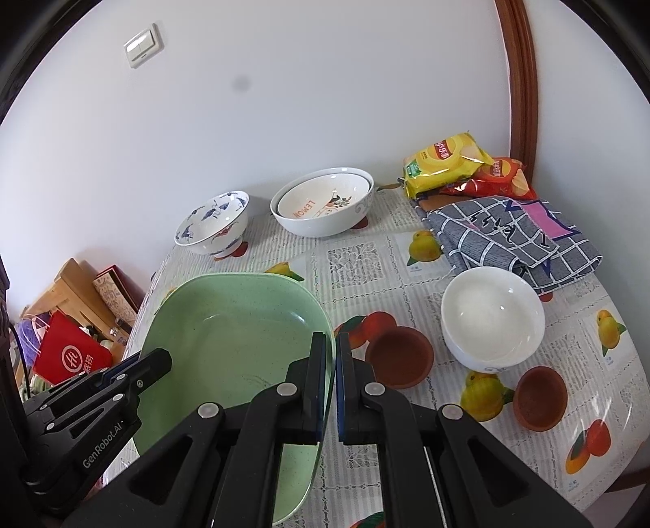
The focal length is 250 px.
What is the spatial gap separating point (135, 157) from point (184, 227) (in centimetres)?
24.9

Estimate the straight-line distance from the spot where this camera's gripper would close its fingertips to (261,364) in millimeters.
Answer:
49

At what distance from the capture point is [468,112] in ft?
1.395

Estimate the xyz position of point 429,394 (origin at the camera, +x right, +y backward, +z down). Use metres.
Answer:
(0.106, -0.232, 0.126)

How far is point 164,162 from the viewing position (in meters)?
0.454

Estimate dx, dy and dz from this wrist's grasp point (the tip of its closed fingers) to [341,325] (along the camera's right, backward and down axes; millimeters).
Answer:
(13, -189, 27)

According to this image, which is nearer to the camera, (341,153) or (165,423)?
(165,423)

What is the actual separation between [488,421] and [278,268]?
374 millimetres

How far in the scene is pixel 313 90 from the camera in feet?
1.312

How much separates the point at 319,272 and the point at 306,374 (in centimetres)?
30.6

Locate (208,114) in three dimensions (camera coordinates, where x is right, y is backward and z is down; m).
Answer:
(-0.258, -0.402, -0.343)

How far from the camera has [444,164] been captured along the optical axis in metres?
0.393

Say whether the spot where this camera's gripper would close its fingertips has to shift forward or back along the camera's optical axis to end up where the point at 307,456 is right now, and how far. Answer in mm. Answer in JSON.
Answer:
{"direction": "back", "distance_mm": 23}

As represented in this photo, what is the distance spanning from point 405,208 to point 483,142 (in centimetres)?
31.6

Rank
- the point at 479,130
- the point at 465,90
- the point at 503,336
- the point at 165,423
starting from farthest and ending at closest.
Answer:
the point at 479,130, the point at 465,90, the point at 503,336, the point at 165,423

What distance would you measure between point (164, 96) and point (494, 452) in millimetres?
665

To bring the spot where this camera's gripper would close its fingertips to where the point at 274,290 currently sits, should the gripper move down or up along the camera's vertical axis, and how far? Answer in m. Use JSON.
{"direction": "up", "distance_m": 0.028}

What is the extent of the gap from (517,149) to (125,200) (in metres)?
1.061

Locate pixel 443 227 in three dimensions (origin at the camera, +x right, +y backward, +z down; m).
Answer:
(0.165, -0.333, -0.071)

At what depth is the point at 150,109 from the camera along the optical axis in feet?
1.157

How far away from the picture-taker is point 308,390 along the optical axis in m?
0.078

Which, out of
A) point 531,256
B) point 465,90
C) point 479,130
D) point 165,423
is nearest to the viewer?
point 165,423

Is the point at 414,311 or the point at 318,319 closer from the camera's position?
the point at 318,319

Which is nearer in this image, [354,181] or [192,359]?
[192,359]

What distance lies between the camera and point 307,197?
513 mm

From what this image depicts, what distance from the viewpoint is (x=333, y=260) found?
0.397m

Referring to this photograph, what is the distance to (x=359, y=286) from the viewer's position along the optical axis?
1.166ft
